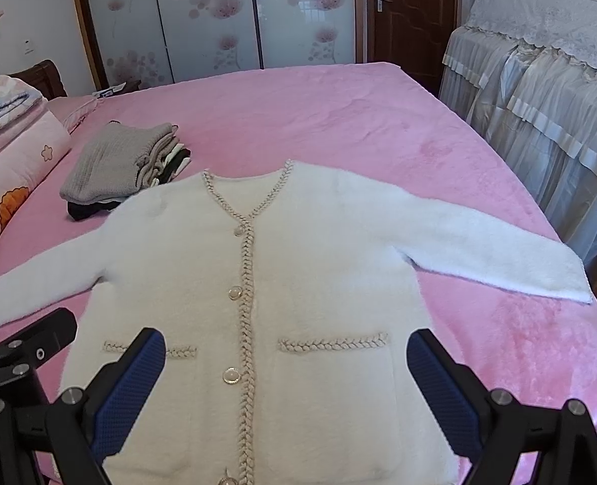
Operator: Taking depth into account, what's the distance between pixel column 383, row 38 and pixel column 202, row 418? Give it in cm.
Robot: 298.2 cm.
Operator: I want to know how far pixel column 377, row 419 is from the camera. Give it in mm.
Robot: 306 mm.
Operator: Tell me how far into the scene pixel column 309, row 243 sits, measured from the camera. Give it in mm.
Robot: 504 mm.
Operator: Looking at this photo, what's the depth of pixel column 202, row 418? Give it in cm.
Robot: 30.8 cm.
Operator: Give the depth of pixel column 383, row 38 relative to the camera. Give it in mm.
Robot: 2281 mm.
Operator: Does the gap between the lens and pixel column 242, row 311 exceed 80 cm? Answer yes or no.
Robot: No.
